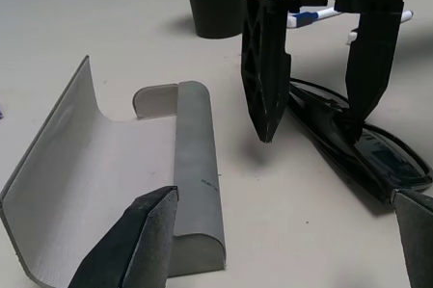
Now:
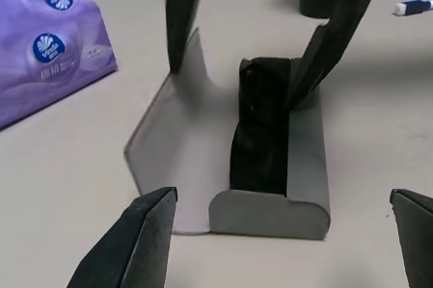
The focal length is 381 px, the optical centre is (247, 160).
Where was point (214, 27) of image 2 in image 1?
[109, 58]
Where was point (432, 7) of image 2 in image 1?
[319, 17]
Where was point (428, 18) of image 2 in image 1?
[318, 28]
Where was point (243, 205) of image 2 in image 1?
hidden
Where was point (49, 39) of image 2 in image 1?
out of view
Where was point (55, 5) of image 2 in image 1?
out of view
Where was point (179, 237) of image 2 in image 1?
out of view
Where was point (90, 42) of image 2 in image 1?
out of view
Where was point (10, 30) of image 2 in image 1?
out of view
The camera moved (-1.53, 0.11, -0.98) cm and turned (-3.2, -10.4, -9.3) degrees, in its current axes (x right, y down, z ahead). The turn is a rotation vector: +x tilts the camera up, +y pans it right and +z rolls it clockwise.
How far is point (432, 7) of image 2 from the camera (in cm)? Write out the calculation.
In image 1: (319, 17)
Lens distortion: small
Without the rotation = (319, 17) rotated by (3.2, 10.4, 9.3) degrees = (423, 3)
Parallax in x = 423 - 432 = -9 px, too small to triangulate
Depth by eye ~ 41.7 cm
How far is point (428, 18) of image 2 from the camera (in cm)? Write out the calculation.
In image 1: (318, 28)
Lens distortion: small
Without the rotation = (318, 28) rotated by (3.2, 10.4, 9.3) degrees = (420, 15)
Parallax in x = 420 - 428 = -8 px, too small to triangulate
Depth by eye ~ 40.1 cm
